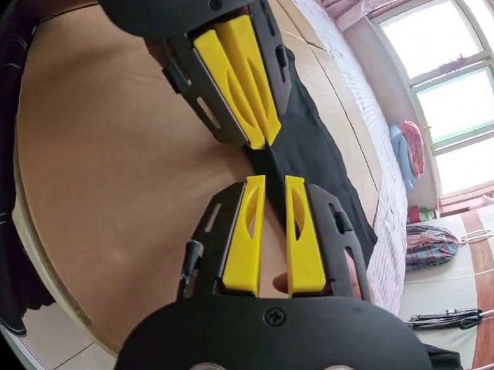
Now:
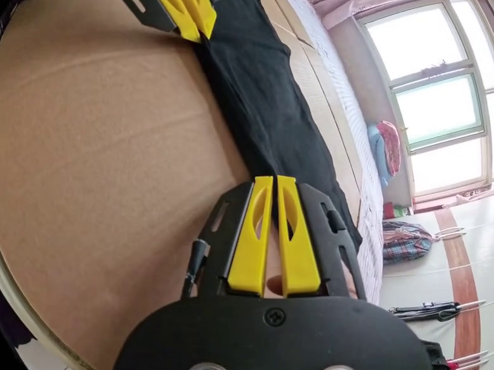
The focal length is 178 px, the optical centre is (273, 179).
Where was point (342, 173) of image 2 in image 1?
[357, 173]
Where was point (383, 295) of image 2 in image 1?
[406, 301]
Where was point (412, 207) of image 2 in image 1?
[438, 210]
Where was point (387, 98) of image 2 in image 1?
[408, 97]
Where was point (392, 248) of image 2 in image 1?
[417, 253]
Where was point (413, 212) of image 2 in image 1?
[439, 215]
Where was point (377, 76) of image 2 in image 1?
[396, 75]
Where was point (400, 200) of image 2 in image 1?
[426, 203]
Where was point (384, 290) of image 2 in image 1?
[407, 297]
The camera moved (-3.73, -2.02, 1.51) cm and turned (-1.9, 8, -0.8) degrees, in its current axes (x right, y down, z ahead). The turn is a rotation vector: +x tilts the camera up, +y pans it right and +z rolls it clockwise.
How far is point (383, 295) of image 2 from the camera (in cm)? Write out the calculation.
Same point in image 1: (406, 301)
Lens distortion: too large to triangulate
Depth ≈ 174.1 cm
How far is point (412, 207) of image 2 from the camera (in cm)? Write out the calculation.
Same point in image 1: (438, 210)
Lens distortion: too large to triangulate
Depth ≈ 284.2 cm
